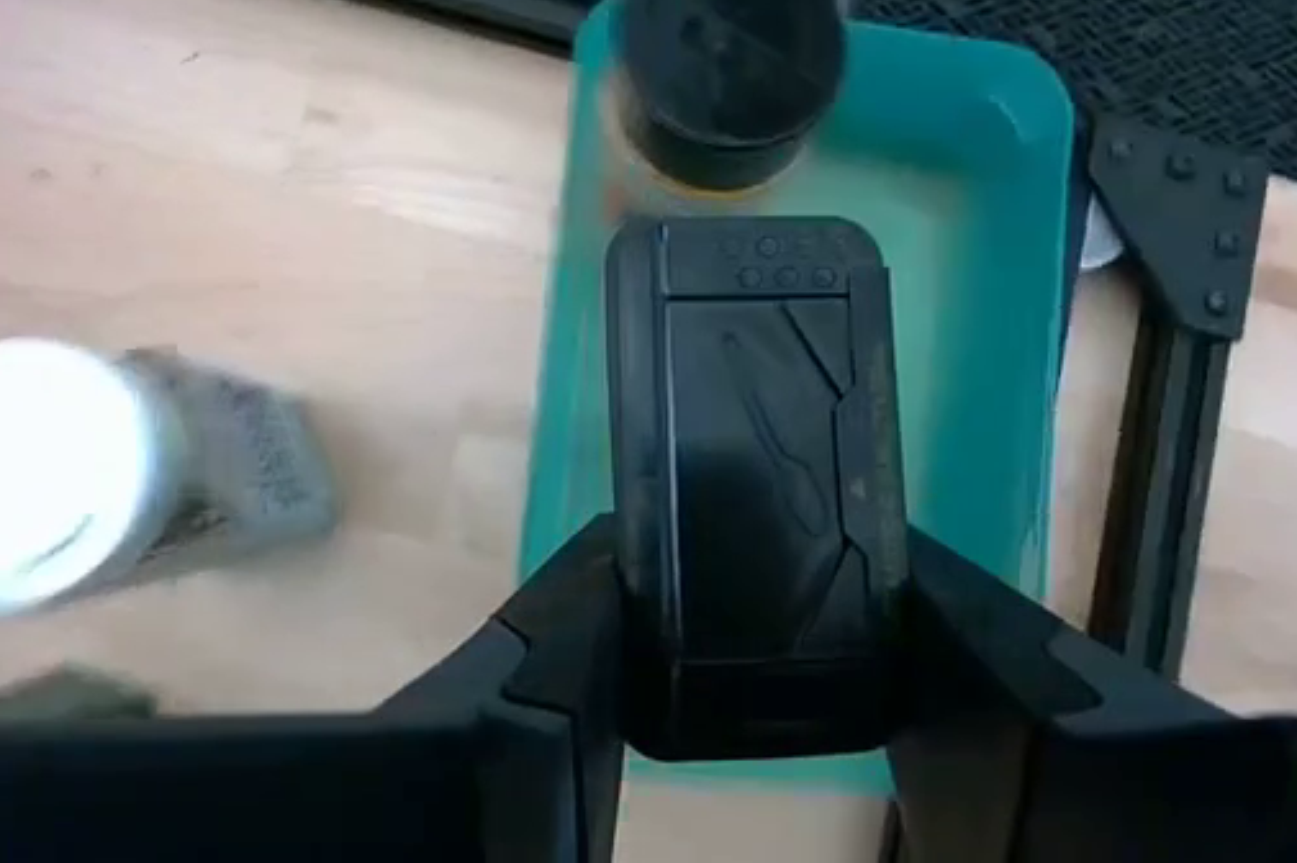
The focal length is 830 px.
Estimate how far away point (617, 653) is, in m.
0.080
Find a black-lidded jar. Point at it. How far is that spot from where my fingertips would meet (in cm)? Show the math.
Where the fingertips would meet: at (755, 546), depth ≈ 10.9 cm
Black-lidded jar: at (730, 55), depth ≈ 15.2 cm
Ahead = object depth - fingertip depth = 15.2 - 10.9 = 4.3 cm
Right of the fingertips ≈ 0.0 cm
Down from the fingertips ≈ -8.2 cm
Straight-line distance = √(ahead² + right² + down²) = √(4.3² + 0.0² + (-8.2)²) = 9.3 cm
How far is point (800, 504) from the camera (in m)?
0.086
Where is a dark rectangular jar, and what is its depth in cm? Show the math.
Location: (753, 466)
Edges: (747, 218), (770, 755)
Span in pixels = √((770 - 747)² + (755 - 218)²) = 537 px
Actual span ≈ 5.6 cm
Distance from the camera = focal length · actual span / span in pixels = 830 · 5.6 / 537 = 8.7 cm
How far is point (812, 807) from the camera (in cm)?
25.1
